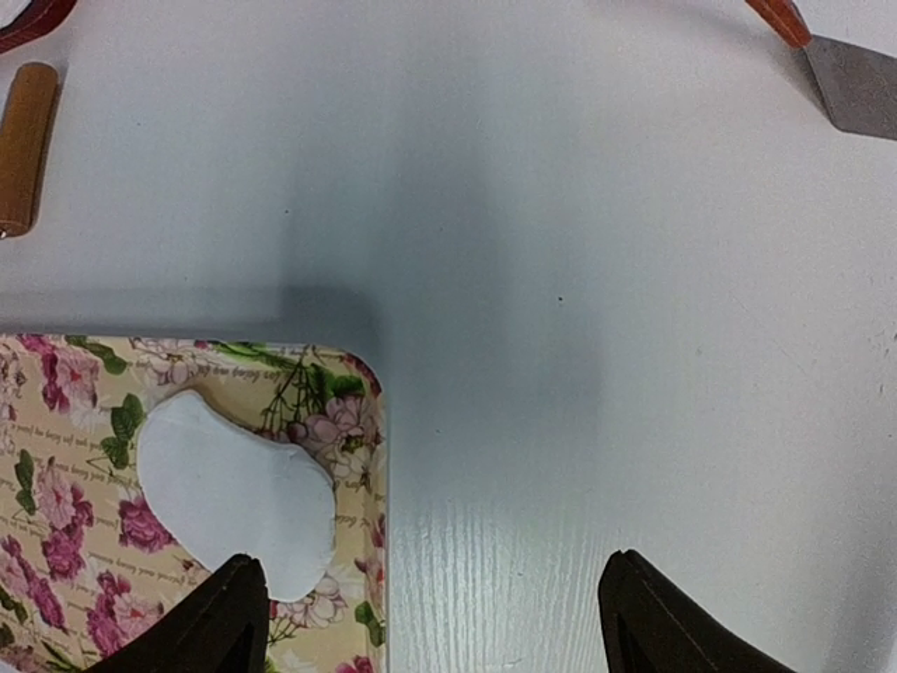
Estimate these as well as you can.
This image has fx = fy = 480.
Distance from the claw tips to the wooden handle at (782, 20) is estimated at 247mm.
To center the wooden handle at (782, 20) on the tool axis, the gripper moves 149mm right and 149mm up.
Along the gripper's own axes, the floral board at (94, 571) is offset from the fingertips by 179mm left, 102mm down and 51mm forward.
